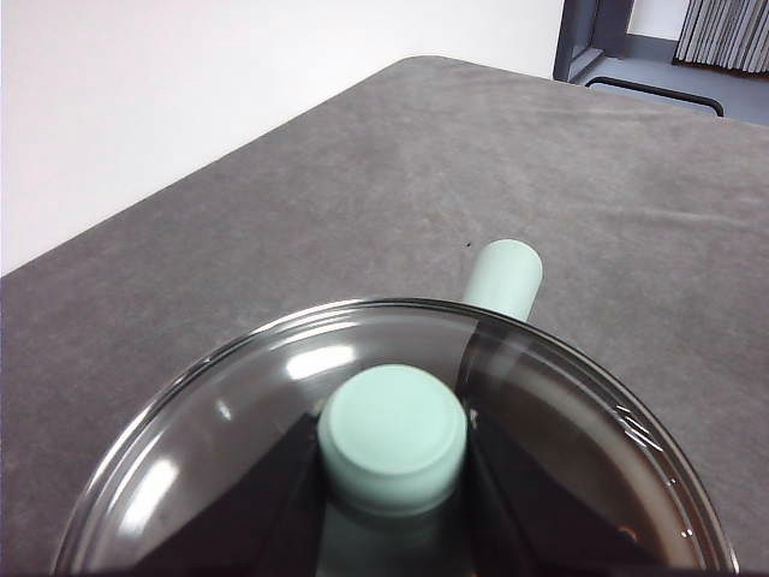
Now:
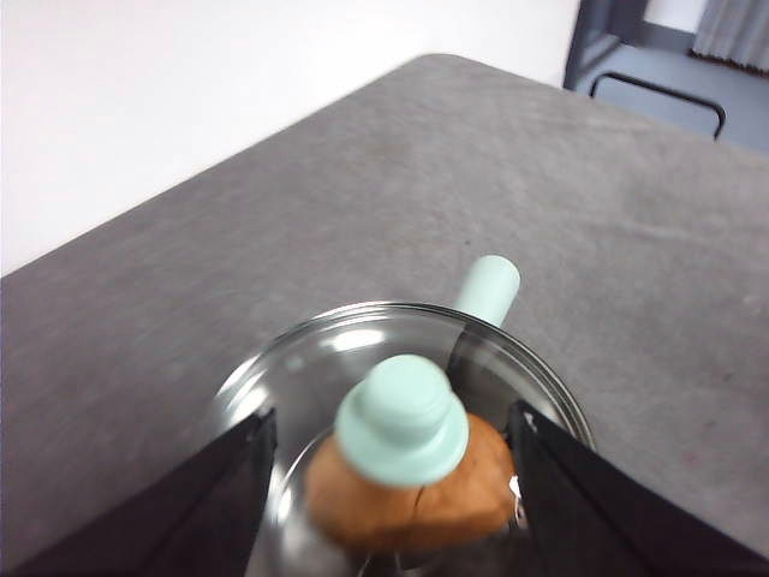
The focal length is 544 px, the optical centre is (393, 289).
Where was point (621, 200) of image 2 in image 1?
[639, 186]
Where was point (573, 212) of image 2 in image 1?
[587, 202]
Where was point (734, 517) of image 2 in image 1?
out of view
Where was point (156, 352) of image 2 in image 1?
[97, 398]
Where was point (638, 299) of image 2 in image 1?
[677, 294]
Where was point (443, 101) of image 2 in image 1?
[429, 101]
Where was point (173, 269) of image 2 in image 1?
[123, 298]
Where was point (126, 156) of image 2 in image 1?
[68, 174]
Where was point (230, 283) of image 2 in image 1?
[190, 309]
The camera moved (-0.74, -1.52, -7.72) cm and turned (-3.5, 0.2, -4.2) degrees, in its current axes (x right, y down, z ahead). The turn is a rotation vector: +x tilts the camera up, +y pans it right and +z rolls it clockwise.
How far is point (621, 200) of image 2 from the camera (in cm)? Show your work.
In image 1: (639, 186)
Lens distortion: small
With the camera's turn undone = (639, 186) rotated by (3.5, -0.2, 4.2) degrees = (648, 170)
Shift in y = 170 - 200 = -30 px
Pixels from centre = 170 - 289 = -119 px
Depth = (focal length × move down - pixels from centre × move ahead) / shift = (544 × (-1.52) - (-119) × (-7.72)) / (-30) = (-826.88 - 918.68) / (-30) = -1745.56 / (-30) = 58.2 cm
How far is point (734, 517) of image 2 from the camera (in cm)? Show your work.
In image 1: out of view, so can't triangulate
Depth by eye ≈ 35.2 cm
